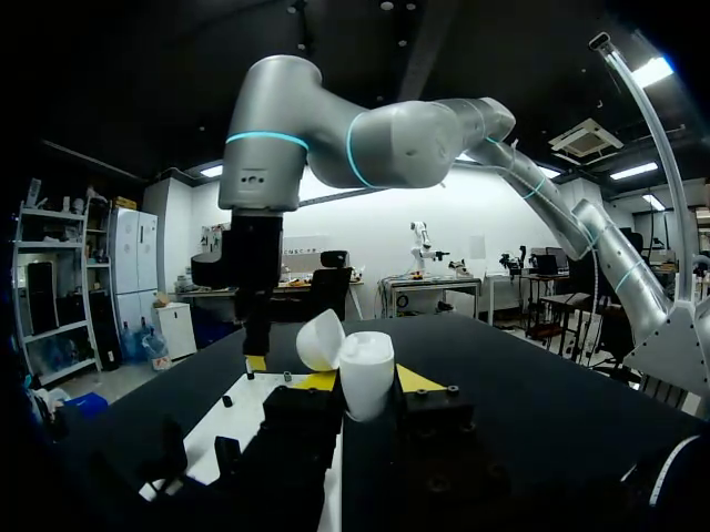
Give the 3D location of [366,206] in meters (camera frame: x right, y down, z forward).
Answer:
(-0.065, -0.993, 3.106)

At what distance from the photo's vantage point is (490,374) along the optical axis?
11.61 inches

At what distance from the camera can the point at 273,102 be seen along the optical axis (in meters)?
0.168

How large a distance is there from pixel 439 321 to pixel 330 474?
0.552 m

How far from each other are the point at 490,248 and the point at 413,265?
1254 mm

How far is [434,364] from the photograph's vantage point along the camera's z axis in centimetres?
36.1

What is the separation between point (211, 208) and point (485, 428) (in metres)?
4.104

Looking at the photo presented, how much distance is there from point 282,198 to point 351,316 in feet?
9.207

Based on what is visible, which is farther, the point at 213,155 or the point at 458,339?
the point at 213,155

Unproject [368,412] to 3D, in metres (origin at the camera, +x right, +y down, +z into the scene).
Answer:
(-0.001, 0.065, 0.100)

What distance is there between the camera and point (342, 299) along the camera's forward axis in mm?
2166

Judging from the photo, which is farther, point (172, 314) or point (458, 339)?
point (172, 314)

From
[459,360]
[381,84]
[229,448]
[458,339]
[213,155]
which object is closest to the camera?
[229,448]

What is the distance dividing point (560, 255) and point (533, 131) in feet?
7.071

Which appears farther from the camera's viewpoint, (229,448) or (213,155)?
(213,155)

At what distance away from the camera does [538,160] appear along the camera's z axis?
2.817 m

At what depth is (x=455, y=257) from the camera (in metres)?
3.131

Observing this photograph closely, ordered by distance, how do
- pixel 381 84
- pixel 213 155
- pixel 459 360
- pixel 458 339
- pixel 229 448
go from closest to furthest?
pixel 229 448
pixel 459 360
pixel 458 339
pixel 381 84
pixel 213 155

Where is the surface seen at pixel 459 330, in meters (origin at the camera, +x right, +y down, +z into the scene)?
(0.215, 0.126, 0.531)

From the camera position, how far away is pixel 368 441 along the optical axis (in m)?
0.184

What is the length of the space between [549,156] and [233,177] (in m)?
4.651

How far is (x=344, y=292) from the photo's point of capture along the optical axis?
7.176ft

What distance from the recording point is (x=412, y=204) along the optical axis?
3.131m
